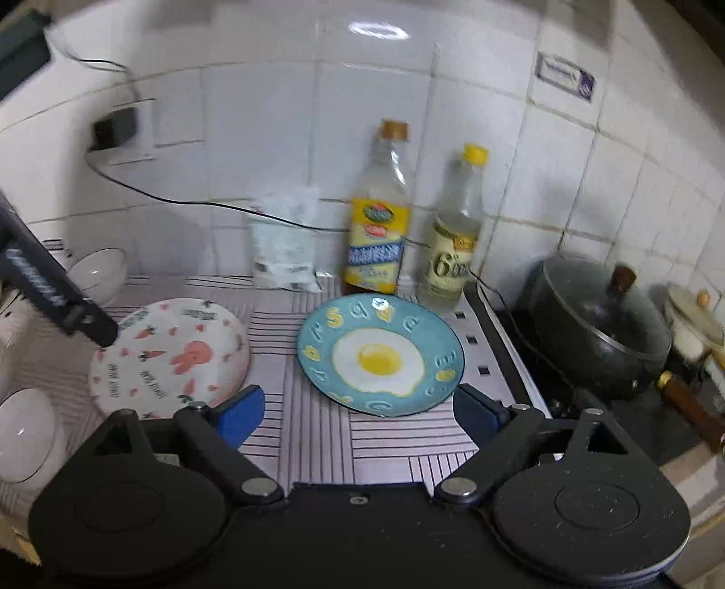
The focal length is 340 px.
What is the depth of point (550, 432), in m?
0.077
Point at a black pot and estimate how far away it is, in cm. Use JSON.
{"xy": [617, 348], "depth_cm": 33.5}
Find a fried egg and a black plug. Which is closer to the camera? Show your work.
Fried egg: pixel (374, 360), depth ≈ 40.7 cm
Black plug: pixel (114, 129), depth ≈ 29.2 cm
Depths: 29.2 < 40.7
Closer: black plug
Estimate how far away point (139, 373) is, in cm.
32.7
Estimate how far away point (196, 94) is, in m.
0.347
